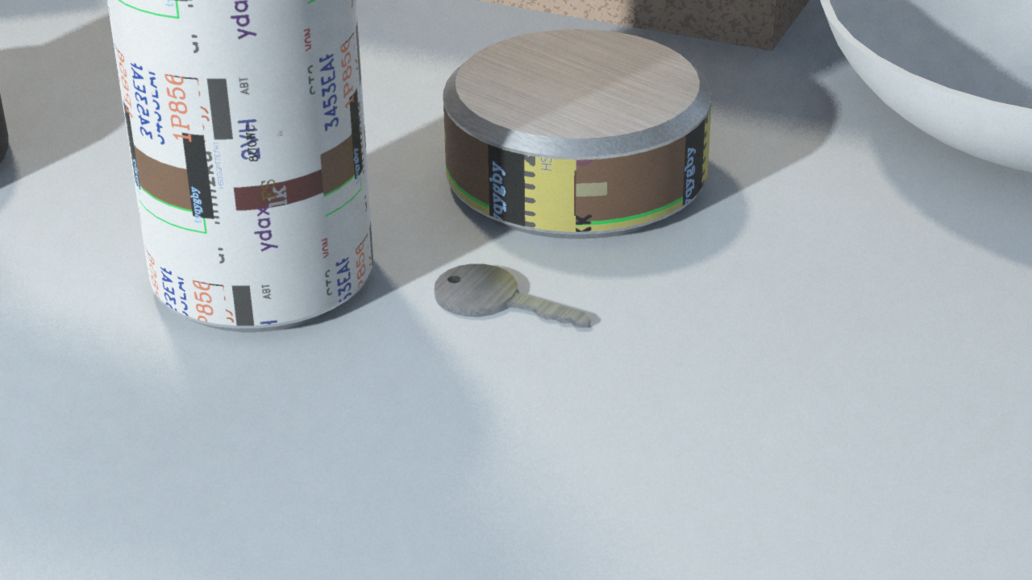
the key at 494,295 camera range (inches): 20
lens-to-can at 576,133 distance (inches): 21
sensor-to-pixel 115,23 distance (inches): 18
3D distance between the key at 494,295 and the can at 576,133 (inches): 2
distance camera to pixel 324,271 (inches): 19
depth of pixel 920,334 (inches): 19
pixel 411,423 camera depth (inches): 18
